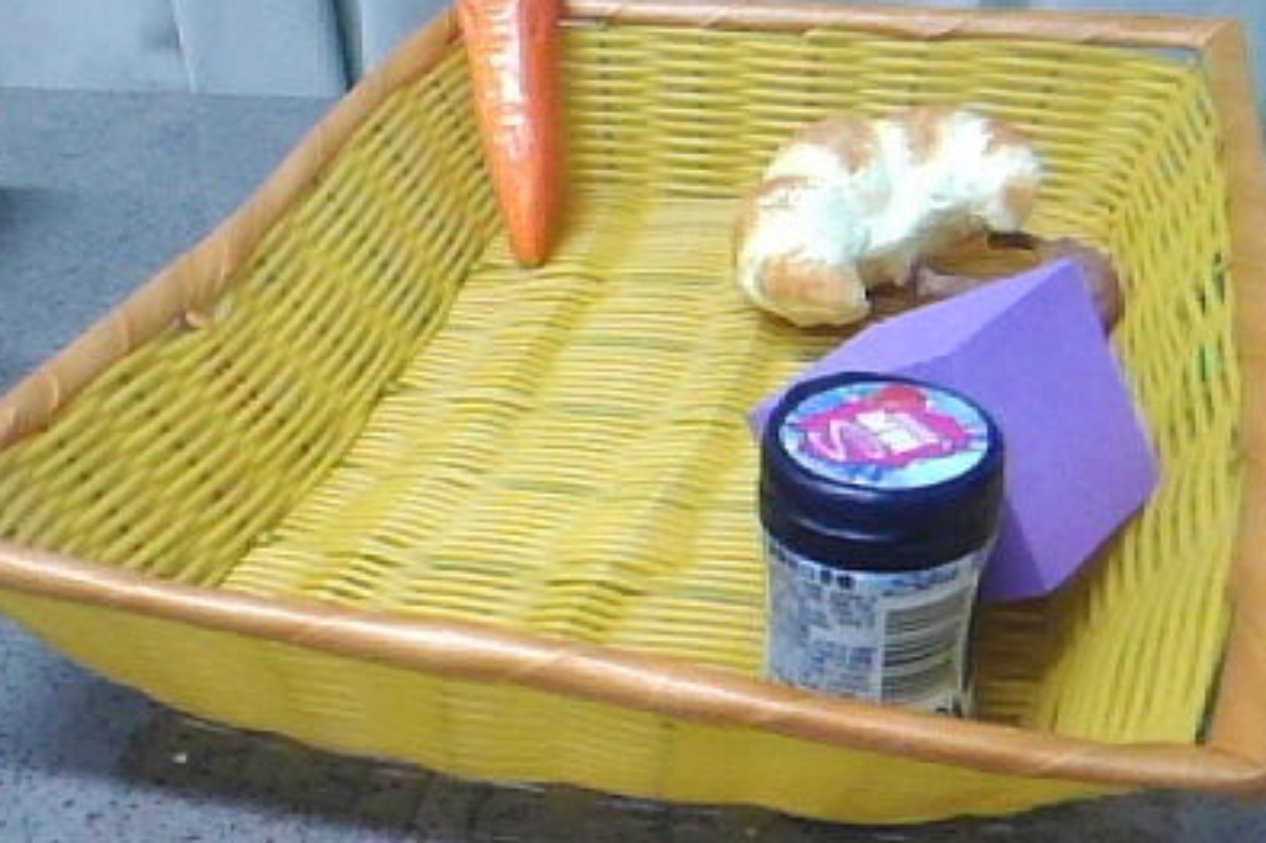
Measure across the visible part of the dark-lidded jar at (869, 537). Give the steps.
Real size ~ 4.4 cm
Endpoints: (761, 520), (986, 556)
Size in the image = sqrt((986 - 761)**2 + (556 - 520)**2) = 228 px
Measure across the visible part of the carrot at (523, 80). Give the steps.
Real size ~ 3.0 cm
Endpoints: (472, 80), (556, 80)
Size in the image = 556 - 472 = 84 px
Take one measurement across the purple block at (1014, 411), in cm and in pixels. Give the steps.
Real size ~ 6.9 cm
Endpoints: (921, 309), (1119, 527)
Size in the image = sqrt((1119 - 921)**2 + (527 - 309)**2) = 294 px
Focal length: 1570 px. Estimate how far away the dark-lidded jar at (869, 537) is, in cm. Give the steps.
Distance = focal length * real size / size in the image = 1570 * 4.4 / 228 = 30.3 cm
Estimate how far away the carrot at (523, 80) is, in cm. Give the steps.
Distance = focal length * real size / size in the image = 1570 * 3.0 / 84 = 56.1 cm
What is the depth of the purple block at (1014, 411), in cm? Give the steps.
Distance = focal length * real size / size in the image = 1570 * 6.9 / 294 = 36.8 cm
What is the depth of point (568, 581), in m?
0.417
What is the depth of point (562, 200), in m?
0.583
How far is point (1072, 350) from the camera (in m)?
0.363
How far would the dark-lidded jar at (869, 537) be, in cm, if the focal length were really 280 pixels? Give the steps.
Distance = focal length * real size / size in the image = 280 * 4.4 / 228 = 5.4 cm
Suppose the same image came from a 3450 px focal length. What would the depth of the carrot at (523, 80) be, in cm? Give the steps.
Distance = focal length * real size / size in the image = 3450 * 3.0 / 84 = 123.2 cm
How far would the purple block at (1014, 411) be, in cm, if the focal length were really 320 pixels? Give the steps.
Distance = focal length * real size / size in the image = 320 * 6.9 / 294 = 7.5 cm
